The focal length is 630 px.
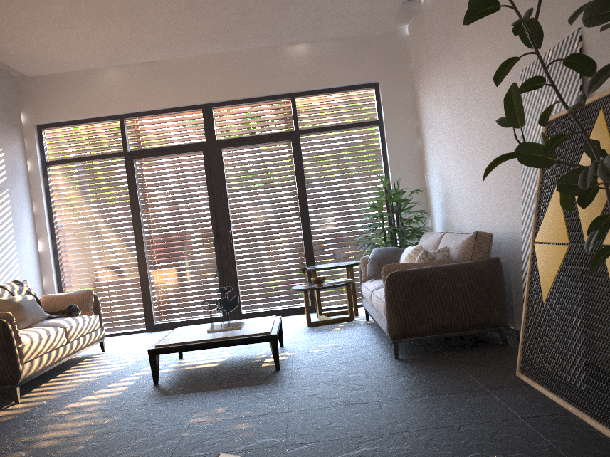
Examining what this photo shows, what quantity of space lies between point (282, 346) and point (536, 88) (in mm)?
4029

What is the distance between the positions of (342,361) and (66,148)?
5.28m

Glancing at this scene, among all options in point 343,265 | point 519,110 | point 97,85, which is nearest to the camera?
point 519,110

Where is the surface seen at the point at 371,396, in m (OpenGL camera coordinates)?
(0.42, -1.05, -3.93)

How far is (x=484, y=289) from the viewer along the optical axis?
192 inches

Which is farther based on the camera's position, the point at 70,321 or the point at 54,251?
the point at 54,251

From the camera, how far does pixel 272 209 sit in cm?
841

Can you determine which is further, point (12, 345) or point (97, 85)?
point (97, 85)

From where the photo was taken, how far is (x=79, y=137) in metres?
8.40

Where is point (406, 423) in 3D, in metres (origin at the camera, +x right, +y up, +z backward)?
(0.54, -1.03, -3.32)

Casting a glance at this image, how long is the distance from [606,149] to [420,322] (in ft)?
6.94

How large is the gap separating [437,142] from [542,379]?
4144 mm

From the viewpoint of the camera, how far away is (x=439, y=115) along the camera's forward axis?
23.3 feet

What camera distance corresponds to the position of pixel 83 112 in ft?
27.0

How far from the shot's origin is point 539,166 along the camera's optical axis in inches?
114

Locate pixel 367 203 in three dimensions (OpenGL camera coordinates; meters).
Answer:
(0.83, 0.33, -8.42)

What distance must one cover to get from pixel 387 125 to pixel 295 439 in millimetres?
5667

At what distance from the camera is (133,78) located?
8.24m

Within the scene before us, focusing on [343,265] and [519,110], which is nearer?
[519,110]

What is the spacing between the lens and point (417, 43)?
7792mm

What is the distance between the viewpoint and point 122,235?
840 centimetres

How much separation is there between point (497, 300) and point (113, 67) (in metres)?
5.84

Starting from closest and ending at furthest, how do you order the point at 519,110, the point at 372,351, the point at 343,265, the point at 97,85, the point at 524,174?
1. the point at 519,110
2. the point at 524,174
3. the point at 372,351
4. the point at 343,265
5. the point at 97,85
